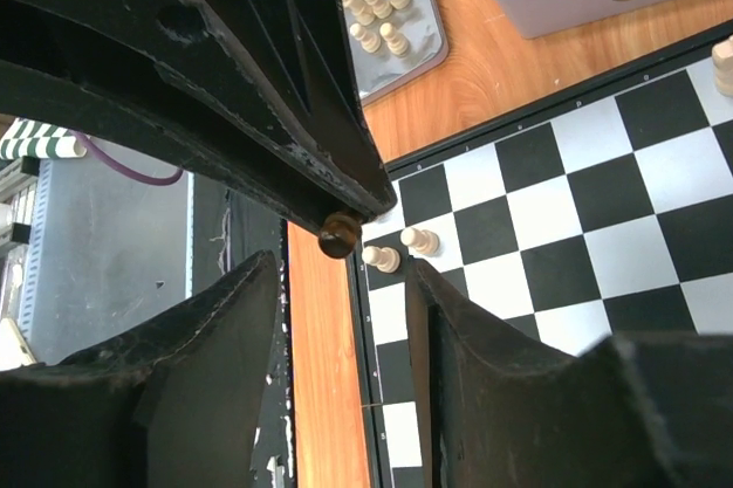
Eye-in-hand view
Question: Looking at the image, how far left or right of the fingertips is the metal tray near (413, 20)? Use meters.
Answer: Right 0.048 meters

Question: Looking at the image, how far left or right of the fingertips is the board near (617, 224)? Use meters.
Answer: Right 0.140 meters

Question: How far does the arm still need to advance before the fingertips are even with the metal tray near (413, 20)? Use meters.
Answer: Approx. 0.285 meters

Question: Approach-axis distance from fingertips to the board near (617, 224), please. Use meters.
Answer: Approx. 0.077 meters

